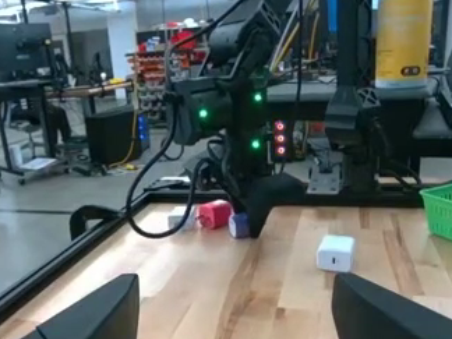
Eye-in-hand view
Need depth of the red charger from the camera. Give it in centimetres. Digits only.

67.8

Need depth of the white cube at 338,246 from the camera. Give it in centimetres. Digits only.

52.2

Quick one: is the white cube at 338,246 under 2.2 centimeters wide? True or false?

False

